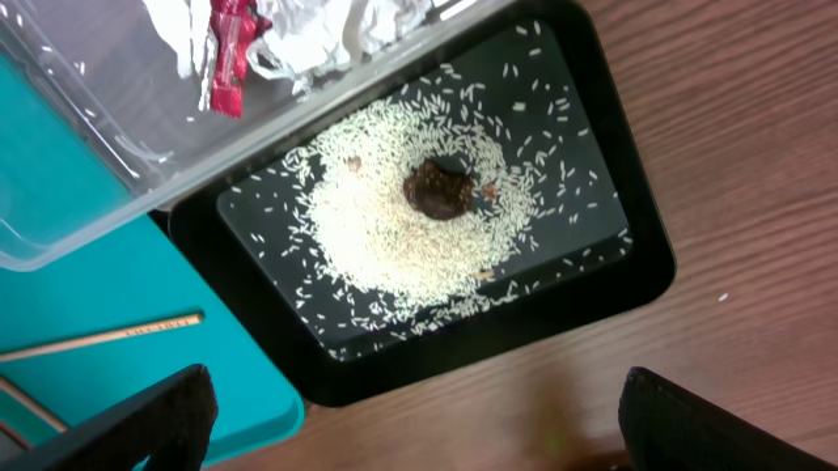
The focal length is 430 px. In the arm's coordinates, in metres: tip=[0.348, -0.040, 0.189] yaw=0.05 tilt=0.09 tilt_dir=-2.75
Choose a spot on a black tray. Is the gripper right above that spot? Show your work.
Black tray: pixel (583, 298)
Going straight down, the gripper lands at: (442, 154)
Error right in the image: about 0.099 m
Error up in the image: about -0.092 m
Image right, in the arm's axes = (cos(yaw), sin(yaw)) = (cos(0.05), sin(0.05)) = (0.999, 0.050)
Image up, in the arm's axes = (-sin(yaw), cos(yaw)) = (-0.050, 0.999)
Move = error right * image right + error up * image up = 0.099 * (0.999, 0.050) + (-0.092) * (-0.050, 0.999) = (0.104, -0.087) m
New position = tip + move = (0.348, -0.040) + (0.104, -0.087) = (0.452, -0.127) m
Distance to move = sqrt(0.104^2 + (-0.087)^2) = 0.136 m
Lined up (within 0.02 m)? 0.136 >= 0.02, so no
